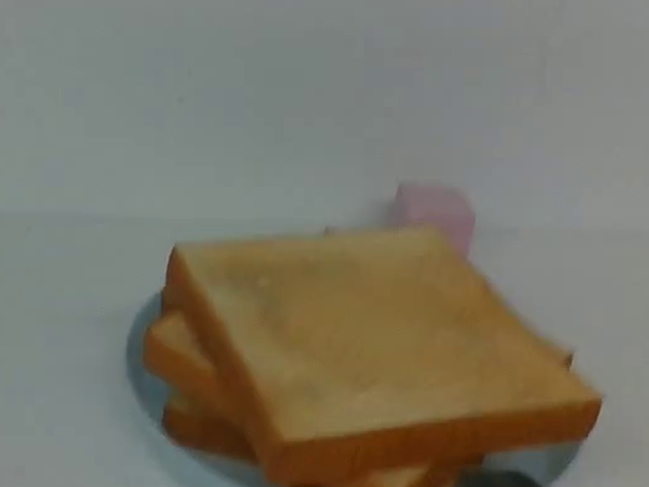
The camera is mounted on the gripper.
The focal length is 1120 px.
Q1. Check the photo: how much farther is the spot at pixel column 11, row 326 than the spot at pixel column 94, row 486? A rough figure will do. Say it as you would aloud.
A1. eight centimetres

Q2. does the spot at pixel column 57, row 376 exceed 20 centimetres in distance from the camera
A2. yep

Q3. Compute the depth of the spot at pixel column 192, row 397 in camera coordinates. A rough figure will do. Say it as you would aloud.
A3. forty-one centimetres

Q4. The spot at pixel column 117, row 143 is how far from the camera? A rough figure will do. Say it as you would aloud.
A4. fifty-seven centimetres

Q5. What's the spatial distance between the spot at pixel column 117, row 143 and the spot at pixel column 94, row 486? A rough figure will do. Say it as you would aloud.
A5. twenty-three centimetres

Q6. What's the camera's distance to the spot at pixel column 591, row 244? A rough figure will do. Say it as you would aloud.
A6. sixty-three centimetres

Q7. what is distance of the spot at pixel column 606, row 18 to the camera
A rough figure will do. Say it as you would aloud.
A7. fifty-nine centimetres

